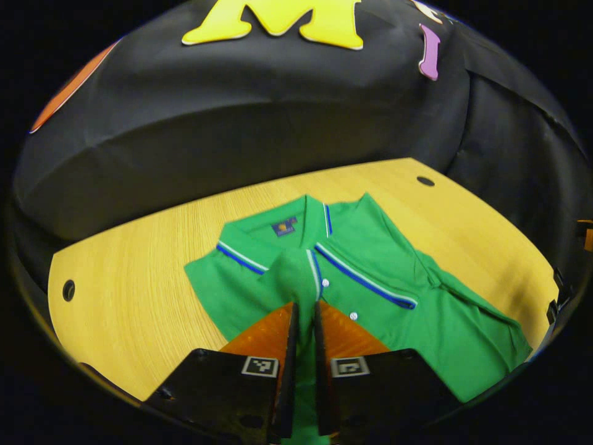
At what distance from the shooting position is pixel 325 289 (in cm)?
19.3

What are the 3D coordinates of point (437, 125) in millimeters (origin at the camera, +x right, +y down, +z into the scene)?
(467, -379, 466)

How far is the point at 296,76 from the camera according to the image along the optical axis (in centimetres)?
24.6

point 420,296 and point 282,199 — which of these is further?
point 282,199

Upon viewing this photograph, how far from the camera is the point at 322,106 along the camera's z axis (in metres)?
0.308

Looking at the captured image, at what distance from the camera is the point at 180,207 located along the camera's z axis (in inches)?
12.11

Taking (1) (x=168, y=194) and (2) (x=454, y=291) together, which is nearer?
(2) (x=454, y=291)

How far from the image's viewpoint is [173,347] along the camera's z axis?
12.5cm

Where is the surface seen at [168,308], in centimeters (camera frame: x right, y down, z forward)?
(-14.1, 10.3, 16.3)

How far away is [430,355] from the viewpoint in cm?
11.1

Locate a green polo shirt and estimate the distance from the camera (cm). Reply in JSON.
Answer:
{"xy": [391, 296], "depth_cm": 17.1}

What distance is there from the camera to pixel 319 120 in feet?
1.071

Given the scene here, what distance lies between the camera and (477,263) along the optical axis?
7.61 inches

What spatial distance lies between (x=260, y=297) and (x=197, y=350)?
10.6 centimetres

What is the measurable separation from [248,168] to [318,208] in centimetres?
15.3

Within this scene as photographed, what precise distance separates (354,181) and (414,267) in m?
0.241

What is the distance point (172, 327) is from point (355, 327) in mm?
176

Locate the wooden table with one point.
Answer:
(125, 296)

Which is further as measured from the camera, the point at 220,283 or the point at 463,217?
the point at 463,217
